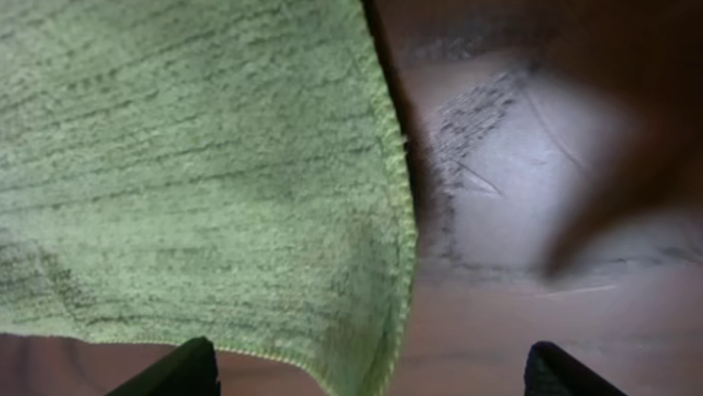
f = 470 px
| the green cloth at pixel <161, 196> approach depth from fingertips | 4 cm |
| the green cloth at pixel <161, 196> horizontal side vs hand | left |
